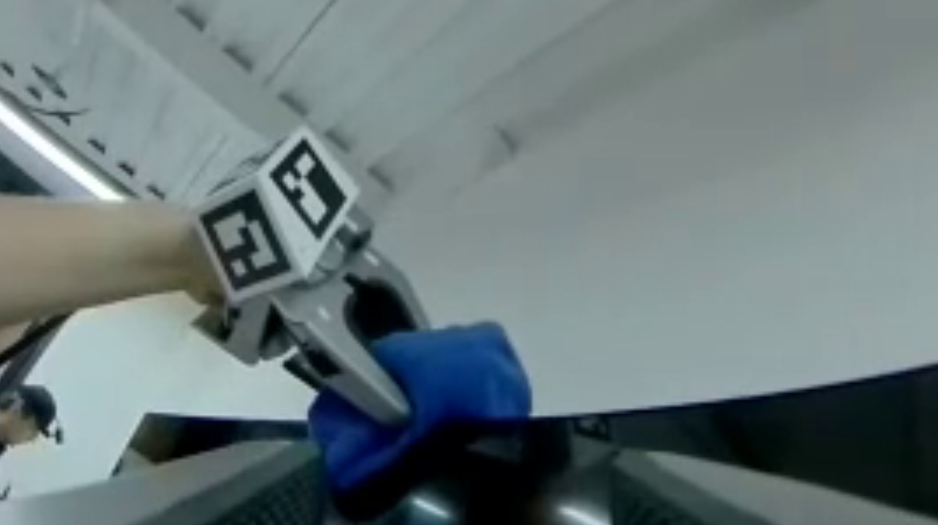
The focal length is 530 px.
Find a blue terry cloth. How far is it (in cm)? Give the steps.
Position in the image: (460, 372)
Edge pixels: (390, 337), (431, 438)
Size in pixels = sqrt((431 - 390)^2 + (438 - 337)^2) = 109 px
Real size: about 6.9 cm
Depth = focal length * real size / size in pixels = 530 * 6.9 / 109 = 33.6 cm
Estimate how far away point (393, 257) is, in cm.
183.2
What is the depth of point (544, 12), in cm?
139.8
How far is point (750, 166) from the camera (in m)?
0.892
